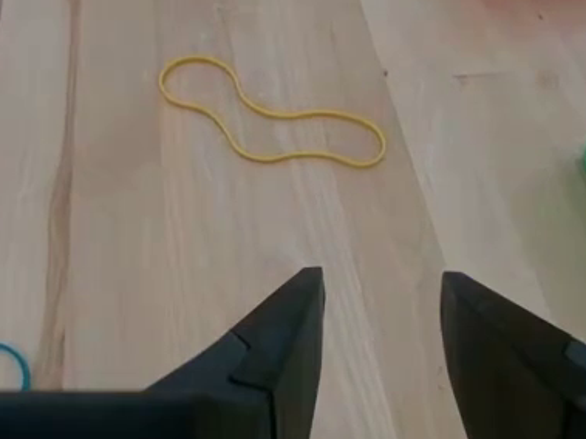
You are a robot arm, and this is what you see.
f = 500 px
Pixel [164, 348] is how far from the camera? A rough figure will do.
=> 0.24 m
How long would a straight line from pixel [184, 112] to pixel [487, 234] be? A rough figure will do.
=> 0.19 m
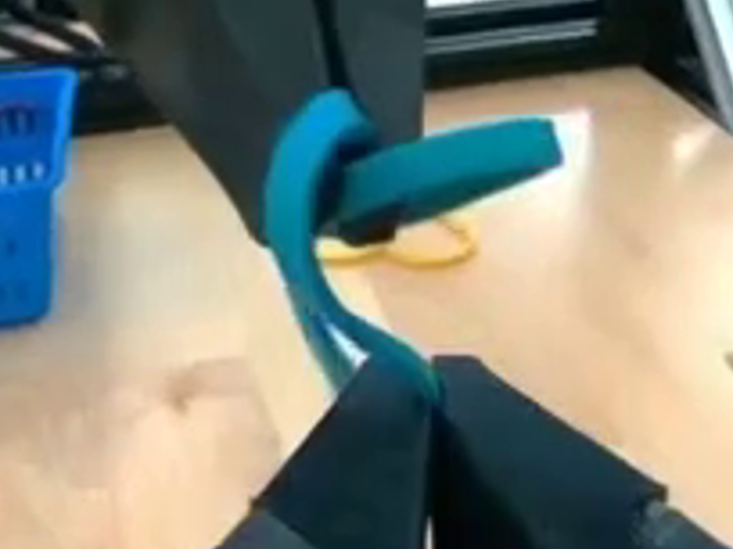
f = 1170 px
Pixel [264, 457] is how far from the camera? A rough figure will do.
=> 0.33 m
How long would a straight line from pixel [192, 378] to pixel [662, 274] be? A rough figure will do.
=> 0.17 m
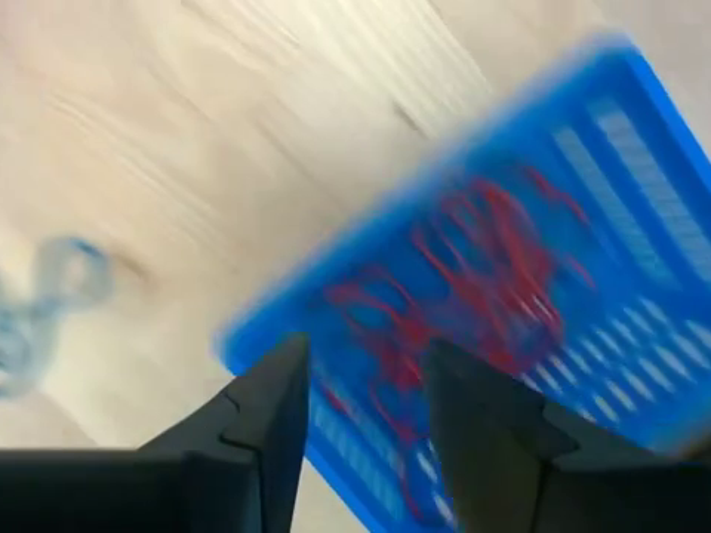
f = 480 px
Pixel [704, 507] is how far from the camera? A rough figure will do.
=> 0.04 m
How long would a straight line from pixel [122, 40] to pixel [430, 514] be? A rough figure will do.
=> 0.22 m
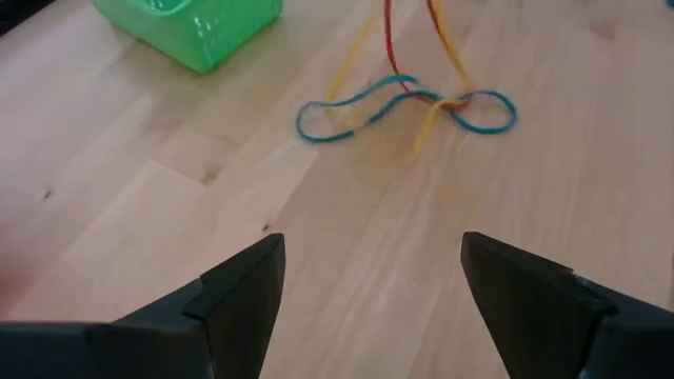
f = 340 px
Pixel [90, 243] is how far from the camera? A rough figure will do.
=> 0.18 m
How long would a straight line from pixel [589, 298] to pixel [236, 328] be? A rough figure will do.
=> 0.07 m
